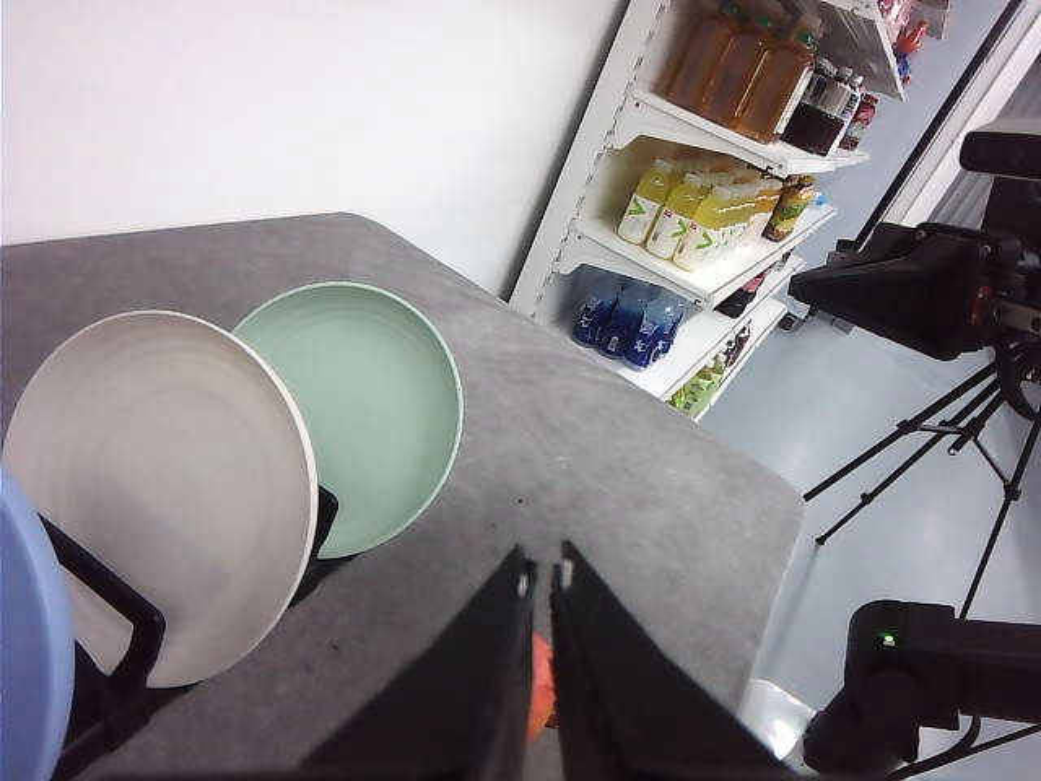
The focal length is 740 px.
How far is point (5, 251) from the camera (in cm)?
71.7
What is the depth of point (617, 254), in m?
1.710
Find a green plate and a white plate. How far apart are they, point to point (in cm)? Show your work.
Green plate: at (366, 366), depth ≈ 56.8 cm
White plate: at (156, 443), depth ≈ 43.6 cm
Difference across the image ≈ 10.4 cm
Depth difference = 56.8 − 43.6 = 13.2 cm
Distance = √(difference across the image² + depth difference²) = √(10.4² + 13.2²) = 16.8 cm
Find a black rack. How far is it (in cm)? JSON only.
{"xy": [114, 703], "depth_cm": 39.1}
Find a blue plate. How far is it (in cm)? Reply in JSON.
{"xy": [38, 651], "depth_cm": 26.7}
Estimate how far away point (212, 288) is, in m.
0.807
